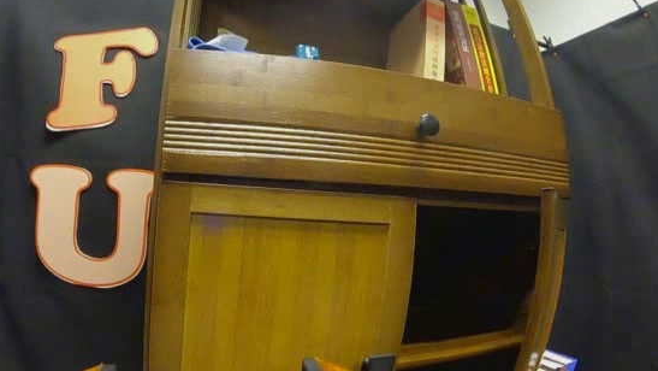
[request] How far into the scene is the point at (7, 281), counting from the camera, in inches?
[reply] Approx. 26.7 in
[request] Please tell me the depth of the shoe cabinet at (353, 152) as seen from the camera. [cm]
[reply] Approx. 40.4 cm
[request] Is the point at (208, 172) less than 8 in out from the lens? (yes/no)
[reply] No
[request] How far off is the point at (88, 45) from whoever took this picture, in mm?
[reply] Approx. 780 mm
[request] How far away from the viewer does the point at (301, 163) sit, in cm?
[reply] Approx. 38.3 cm
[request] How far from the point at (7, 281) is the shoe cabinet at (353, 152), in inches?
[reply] Approx. 35.5 in
